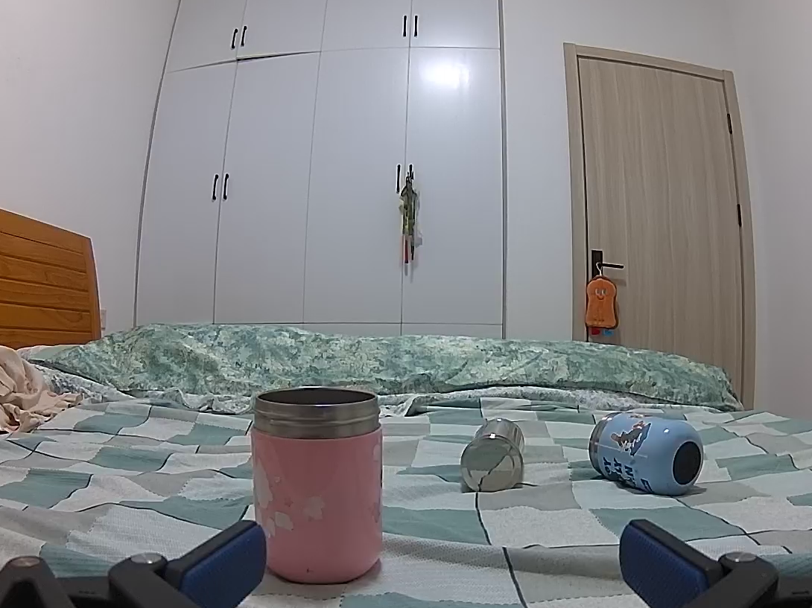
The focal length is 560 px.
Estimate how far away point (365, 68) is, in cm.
227.6
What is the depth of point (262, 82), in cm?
227.3
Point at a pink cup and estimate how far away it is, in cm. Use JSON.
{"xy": [316, 440], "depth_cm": 30.1}
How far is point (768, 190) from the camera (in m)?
2.200
